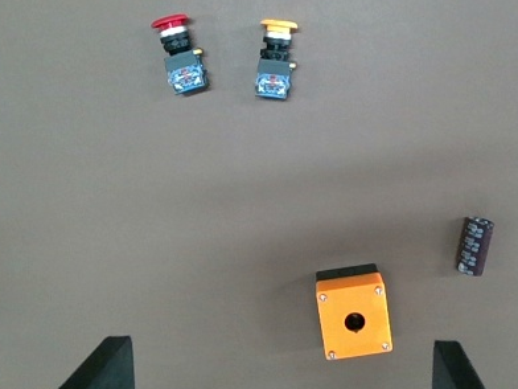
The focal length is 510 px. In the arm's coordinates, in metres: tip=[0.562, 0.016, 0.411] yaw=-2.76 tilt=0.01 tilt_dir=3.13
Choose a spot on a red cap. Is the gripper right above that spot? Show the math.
Red cap: pixel (173, 20)
Spot straight below the gripper: (304, 176)
Gap right in the picture ≈ -0.130 m
Gap up in the picture ≈ 0.167 m
Picture right, in the arm's axes = (cos(yaw), sin(yaw)) = (cos(-2.76), sin(-2.76)) = (-0.928, -0.372)
Picture up, in the arm's axes = (-sin(yaw), cos(yaw)) = (0.372, -0.928)
Move = gap right × picture right + gap up × picture up = -0.130 × (-0.928, -0.372) + 0.167 × (0.372, -0.928) = (0.183, -0.107) m
Goal = tip + move = (0.562, 0.016) + (0.183, -0.107) = (0.745, -0.091) m
Length of the move = √(0.183² + (-0.107)²) = 0.212 m
Lined up (within 0.02 m)? 0.212 ≥ 0.02, so no
